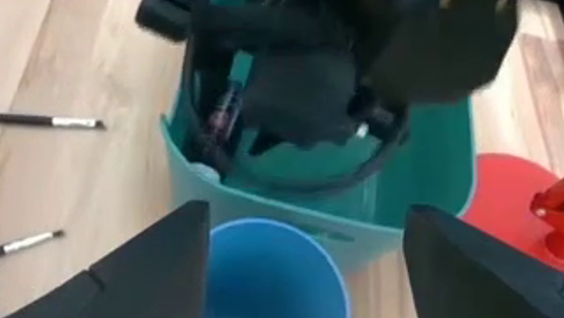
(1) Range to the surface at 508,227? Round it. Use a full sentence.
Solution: Measured from the camera, the surface at 508,227 is 17 inches away.
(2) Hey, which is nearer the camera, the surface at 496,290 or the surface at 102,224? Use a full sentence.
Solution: Of the surface at 496,290 and the surface at 102,224, the lower depth value goes to the surface at 496,290.
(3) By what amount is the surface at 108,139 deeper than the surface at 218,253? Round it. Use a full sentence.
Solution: Measured from the camera, the surface at 108,139 sits behind the surface at 218,253 by 5 inches.
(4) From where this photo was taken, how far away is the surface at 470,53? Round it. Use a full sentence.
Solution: The surface at 470,53 appears at a camera distance of 9 inches.
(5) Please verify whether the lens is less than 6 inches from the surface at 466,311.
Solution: yes
